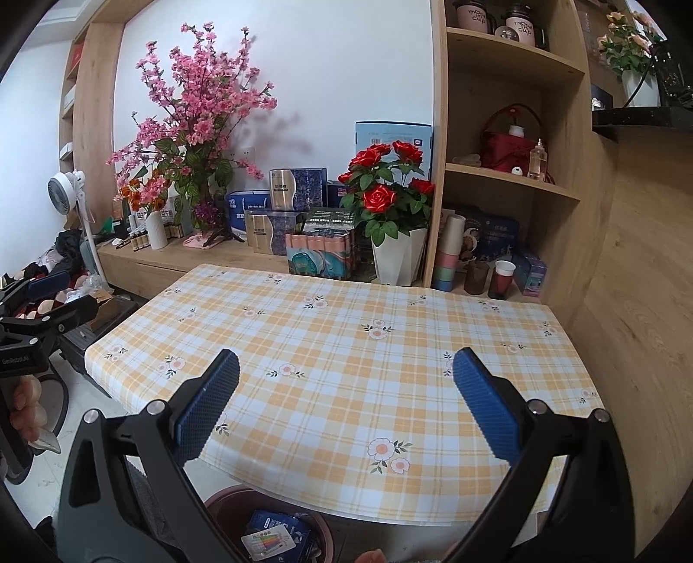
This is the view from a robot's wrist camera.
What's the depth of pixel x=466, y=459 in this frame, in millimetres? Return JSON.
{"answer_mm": 299}
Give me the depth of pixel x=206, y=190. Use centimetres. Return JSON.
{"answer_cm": 108.7}
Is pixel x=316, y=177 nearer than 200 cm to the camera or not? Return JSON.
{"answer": true}
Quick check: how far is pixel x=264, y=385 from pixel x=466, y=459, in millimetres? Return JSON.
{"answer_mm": 361}
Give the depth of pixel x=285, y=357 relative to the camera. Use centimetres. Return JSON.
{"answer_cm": 50.2}
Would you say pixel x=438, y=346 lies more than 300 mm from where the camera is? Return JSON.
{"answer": true}
